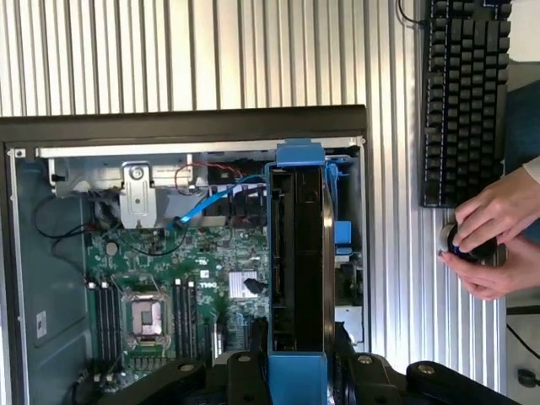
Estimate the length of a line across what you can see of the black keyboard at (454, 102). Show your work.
Real size ≈ 12.1 cm
Edge pixels: (424, 102), (505, 104)
Size in pixels = √((505 - 424)² + (104 - 102)²) = 81 px
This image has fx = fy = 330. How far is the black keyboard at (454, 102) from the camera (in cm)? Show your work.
Distance from the camera = focal length × real size / size in pixels = 330 × 12.1 / 81 = 49.3 cm
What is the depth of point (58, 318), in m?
0.45
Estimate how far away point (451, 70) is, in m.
0.50
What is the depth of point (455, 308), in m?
0.55
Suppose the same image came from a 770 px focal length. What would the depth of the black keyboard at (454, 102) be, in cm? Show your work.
Distance from the camera = focal length × real size / size in pixels = 770 × 12.1 / 81 = 115.0 cm
